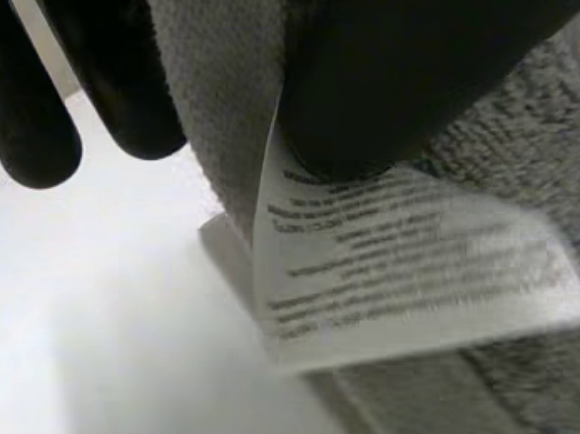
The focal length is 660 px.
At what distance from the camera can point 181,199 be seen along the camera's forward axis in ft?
1.202

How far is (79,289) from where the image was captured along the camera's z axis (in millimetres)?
334

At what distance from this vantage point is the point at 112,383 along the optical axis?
0.264 metres

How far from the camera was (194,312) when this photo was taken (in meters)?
0.278

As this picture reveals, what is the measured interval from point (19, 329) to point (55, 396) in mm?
68

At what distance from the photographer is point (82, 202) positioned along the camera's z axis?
0.414 meters

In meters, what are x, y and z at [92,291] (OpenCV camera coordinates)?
(-0.100, 0.037, 0.327)

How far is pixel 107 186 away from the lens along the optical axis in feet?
1.377

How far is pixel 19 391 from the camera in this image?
284mm

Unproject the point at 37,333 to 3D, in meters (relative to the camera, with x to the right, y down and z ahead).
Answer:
(-0.124, 0.057, 0.317)

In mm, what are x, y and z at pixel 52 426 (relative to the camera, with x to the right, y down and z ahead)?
(-94, 83, 257)

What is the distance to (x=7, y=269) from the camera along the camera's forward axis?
0.380 m

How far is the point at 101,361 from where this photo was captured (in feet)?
0.916
